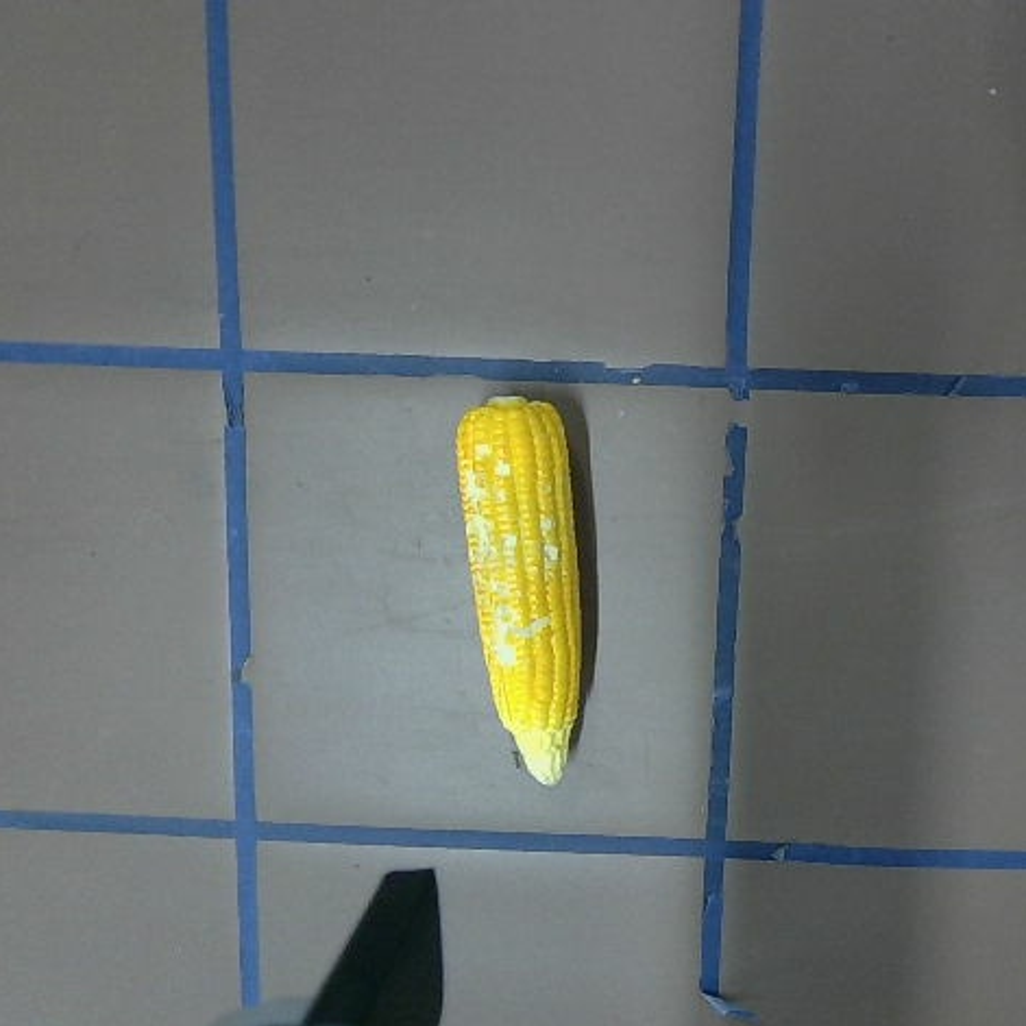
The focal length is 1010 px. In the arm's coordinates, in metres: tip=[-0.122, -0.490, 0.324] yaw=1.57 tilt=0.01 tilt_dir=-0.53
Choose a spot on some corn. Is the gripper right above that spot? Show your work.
Corn: at (513, 452)
Going straight down, the gripper lands at: (696, 561)
Offset right in the image ≈ -0.079 m
Offset up in the image ≈ 0.057 m
Image right, in the arm's axes = (cos(yaw), sin(yaw)) = (cos(1.57), sin(1.57)) = (0.001, 1.000)
Image up, in the arm's axes = (-sin(yaw), cos(yaw)) = (-1.000, 0.001)
Move = offset right × image right + offset up × image up = -0.079 × (0.001, 1.000) + 0.057 × (-1.000, 0.001) = (-0.057, -0.079) m
Target = tip + move = (-0.122, -0.490) + (-0.057, -0.079) = (-0.179, -0.569) m
Distance to move = √((-0.057)² + (-0.079)²) = 0.097 m
Lined up (within 0.02 m)? 0.097 ≥ 0.02, so no
